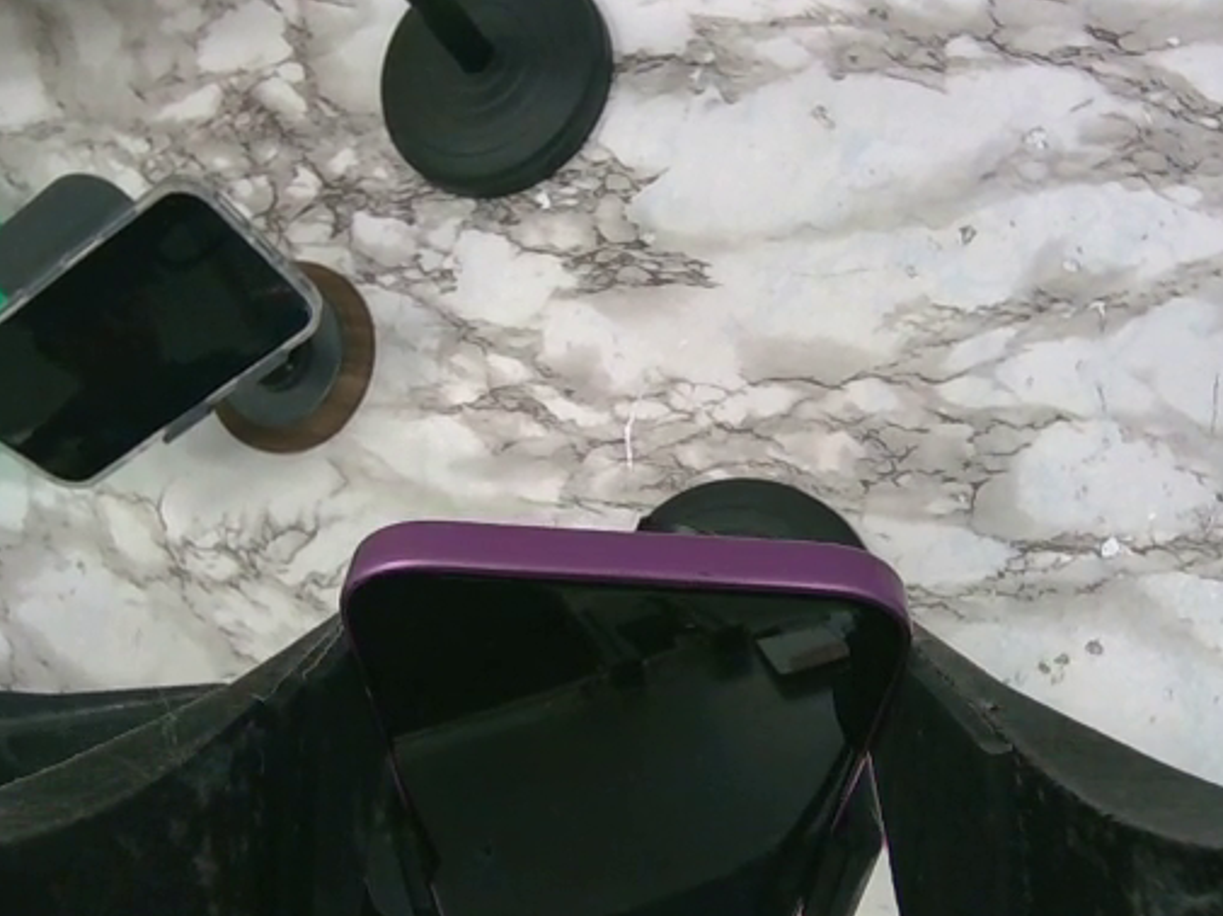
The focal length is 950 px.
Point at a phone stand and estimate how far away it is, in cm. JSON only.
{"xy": [497, 71], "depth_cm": 42.0}
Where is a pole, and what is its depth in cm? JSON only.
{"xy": [439, 3], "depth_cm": 38.3}
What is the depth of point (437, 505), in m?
0.431
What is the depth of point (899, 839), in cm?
12.4
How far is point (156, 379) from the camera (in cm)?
38.4
